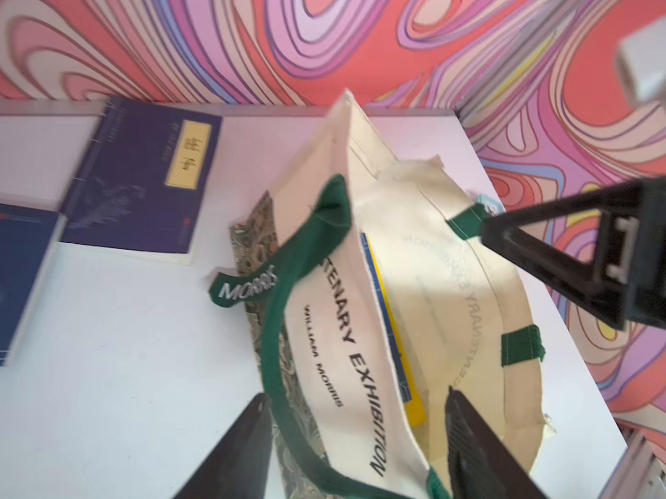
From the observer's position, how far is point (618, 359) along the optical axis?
0.580m

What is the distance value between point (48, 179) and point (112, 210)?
7.2 cm

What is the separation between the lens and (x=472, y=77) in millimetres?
657

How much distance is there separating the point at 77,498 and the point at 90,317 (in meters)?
0.137

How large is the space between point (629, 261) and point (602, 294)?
0.86 inches

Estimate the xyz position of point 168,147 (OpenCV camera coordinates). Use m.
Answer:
(-0.196, -0.116, 0.386)

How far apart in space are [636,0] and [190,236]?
0.745 m

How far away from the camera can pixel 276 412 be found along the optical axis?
26.0 centimetres

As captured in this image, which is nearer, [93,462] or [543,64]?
[93,462]

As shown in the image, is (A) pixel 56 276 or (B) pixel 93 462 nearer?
(B) pixel 93 462

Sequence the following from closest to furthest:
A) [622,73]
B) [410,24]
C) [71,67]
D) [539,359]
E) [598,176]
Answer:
[622,73] < [539,359] < [71,67] < [410,24] < [598,176]

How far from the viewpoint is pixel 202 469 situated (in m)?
0.070

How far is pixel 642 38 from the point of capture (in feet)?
0.511

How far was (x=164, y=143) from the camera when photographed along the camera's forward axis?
38.8 cm

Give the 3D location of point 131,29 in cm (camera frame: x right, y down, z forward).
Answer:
(-22.2, -23.0, 35.4)

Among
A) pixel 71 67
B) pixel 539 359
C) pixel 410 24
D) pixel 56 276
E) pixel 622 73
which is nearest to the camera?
pixel 622 73

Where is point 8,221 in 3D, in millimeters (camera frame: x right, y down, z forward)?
(-294, -25, 306)

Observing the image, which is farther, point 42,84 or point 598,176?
point 598,176

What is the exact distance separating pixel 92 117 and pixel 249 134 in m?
0.179

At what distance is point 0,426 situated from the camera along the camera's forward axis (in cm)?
27.5

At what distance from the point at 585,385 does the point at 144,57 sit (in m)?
0.852

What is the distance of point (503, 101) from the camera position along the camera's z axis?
667 mm

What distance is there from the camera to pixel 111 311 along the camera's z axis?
32.7cm
